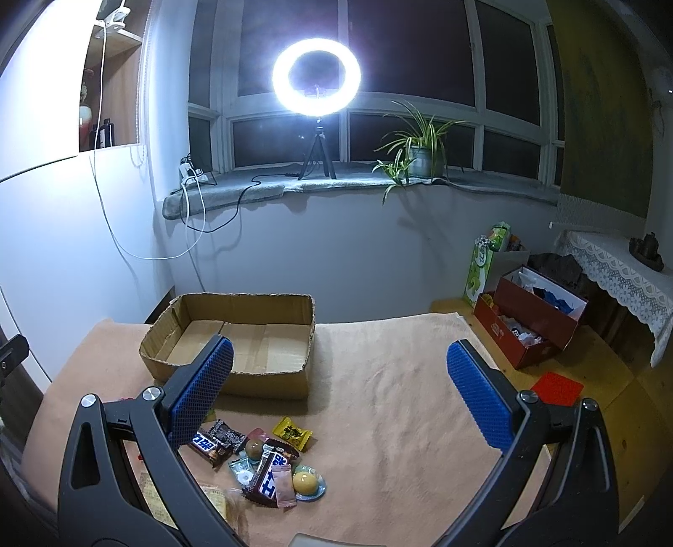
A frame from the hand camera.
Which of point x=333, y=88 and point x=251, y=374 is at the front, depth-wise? Point x=251, y=374.
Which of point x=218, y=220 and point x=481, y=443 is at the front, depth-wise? Point x=481, y=443.
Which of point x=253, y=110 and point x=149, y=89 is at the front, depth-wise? Point x=149, y=89.
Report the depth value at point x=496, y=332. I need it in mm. 694 mm.
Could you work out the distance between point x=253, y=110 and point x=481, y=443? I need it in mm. 1630 mm.
